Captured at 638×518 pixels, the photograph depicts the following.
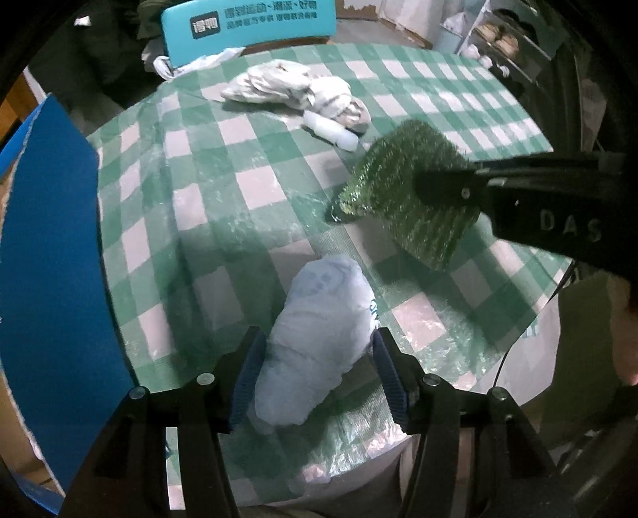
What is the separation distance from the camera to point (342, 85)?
0.17 m

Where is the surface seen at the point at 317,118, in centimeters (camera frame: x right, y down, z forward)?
(0.0, -13.0, 18.4)

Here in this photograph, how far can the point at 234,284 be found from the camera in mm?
142

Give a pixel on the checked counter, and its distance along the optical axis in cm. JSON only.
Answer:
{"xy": [239, 191], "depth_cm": 16.5}

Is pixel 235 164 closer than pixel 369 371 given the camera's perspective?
No

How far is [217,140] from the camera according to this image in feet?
0.57

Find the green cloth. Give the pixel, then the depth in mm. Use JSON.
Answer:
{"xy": [403, 191], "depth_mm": 128}

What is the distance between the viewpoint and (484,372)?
13.6 cm

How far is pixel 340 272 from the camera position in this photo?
11.9 cm

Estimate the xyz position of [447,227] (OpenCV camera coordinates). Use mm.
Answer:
(74, -23, 125)

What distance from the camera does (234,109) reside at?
18.7 cm

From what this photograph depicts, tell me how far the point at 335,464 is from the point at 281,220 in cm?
16.8

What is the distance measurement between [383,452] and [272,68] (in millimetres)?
318

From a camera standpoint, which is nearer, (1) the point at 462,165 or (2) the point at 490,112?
(1) the point at 462,165

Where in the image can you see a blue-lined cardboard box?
[48,247]

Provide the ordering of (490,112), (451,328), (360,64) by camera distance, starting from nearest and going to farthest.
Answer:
(451,328) < (360,64) < (490,112)

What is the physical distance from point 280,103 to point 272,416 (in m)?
0.25

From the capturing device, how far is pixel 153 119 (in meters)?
0.17

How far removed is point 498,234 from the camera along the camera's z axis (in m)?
0.06

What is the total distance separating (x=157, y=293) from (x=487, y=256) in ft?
0.88
